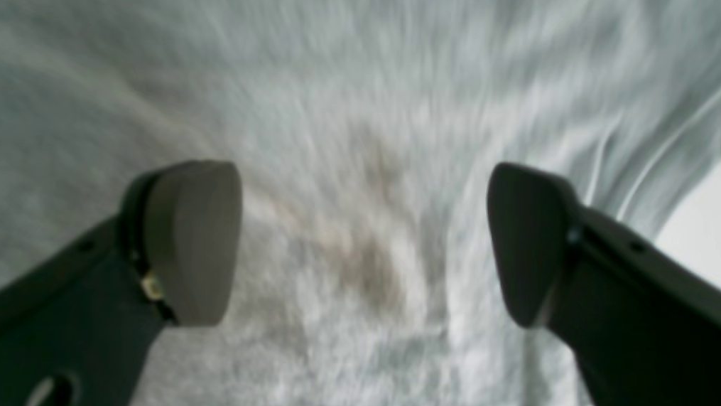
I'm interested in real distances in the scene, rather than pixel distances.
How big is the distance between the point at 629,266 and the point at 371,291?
0.392 feet

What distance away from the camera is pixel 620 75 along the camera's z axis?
6.56 inches

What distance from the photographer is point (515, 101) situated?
0.169 meters

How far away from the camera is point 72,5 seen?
0.183 m

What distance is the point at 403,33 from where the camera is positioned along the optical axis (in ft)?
0.571

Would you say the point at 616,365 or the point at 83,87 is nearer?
the point at 616,365

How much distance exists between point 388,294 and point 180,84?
0.133m

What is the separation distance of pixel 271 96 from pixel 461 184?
0.093 meters

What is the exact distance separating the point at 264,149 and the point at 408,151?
0.210 feet

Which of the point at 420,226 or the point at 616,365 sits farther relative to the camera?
the point at 420,226

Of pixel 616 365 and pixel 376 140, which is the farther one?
pixel 376 140

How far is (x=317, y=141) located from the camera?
174mm

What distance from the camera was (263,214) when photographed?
17.3 centimetres

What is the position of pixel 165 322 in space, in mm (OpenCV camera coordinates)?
(-40, 24, 79)

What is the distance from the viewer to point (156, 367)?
172mm

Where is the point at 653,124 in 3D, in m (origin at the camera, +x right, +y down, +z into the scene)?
(0.124, -0.033, 0.164)

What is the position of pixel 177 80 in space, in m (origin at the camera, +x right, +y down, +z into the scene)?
(-0.084, -0.056, 0.179)

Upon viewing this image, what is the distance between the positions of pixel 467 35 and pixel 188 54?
0.414ft

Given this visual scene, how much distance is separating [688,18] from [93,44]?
266 millimetres

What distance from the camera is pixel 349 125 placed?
17.4 cm

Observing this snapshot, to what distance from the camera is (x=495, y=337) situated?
16.7 cm
